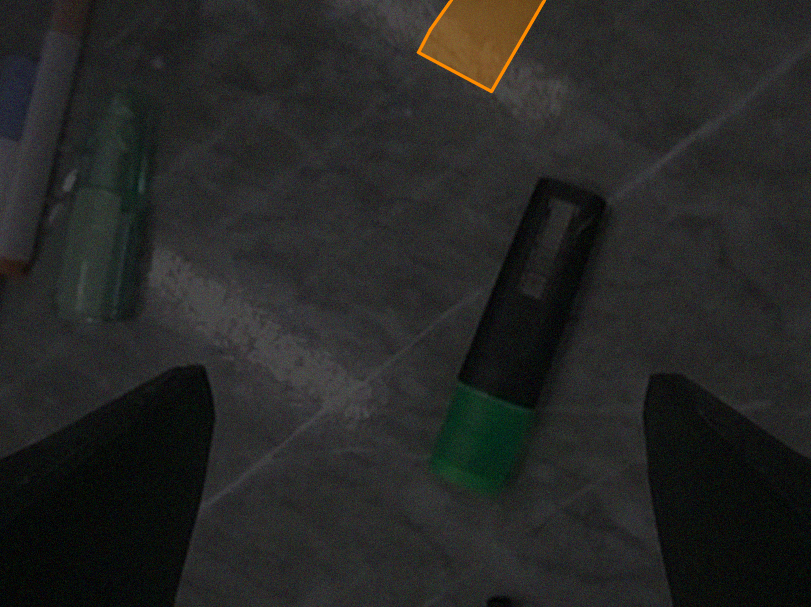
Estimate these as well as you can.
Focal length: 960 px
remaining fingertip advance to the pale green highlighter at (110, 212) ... 6.1 in
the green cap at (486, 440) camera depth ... 12.2 in
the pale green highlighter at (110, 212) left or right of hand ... left
